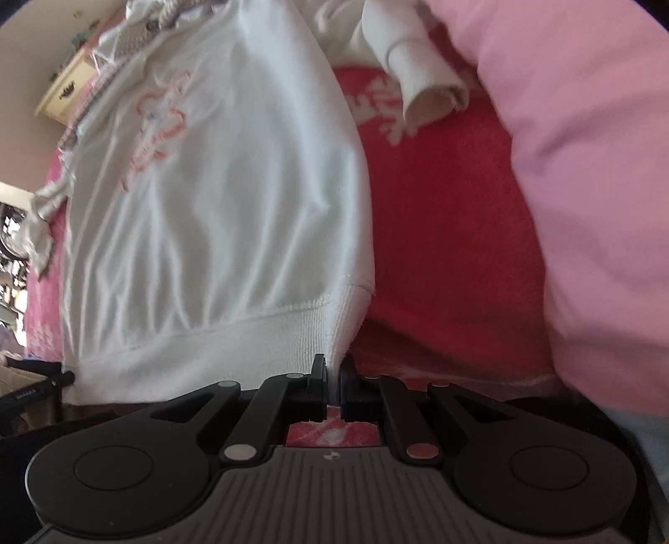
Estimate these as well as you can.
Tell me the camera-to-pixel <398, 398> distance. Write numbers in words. eight centimetres
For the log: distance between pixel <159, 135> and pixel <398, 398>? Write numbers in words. forty-one centimetres
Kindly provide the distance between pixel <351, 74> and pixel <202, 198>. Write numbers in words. eighteen centimetres
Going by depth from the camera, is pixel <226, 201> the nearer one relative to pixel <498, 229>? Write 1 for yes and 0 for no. 0
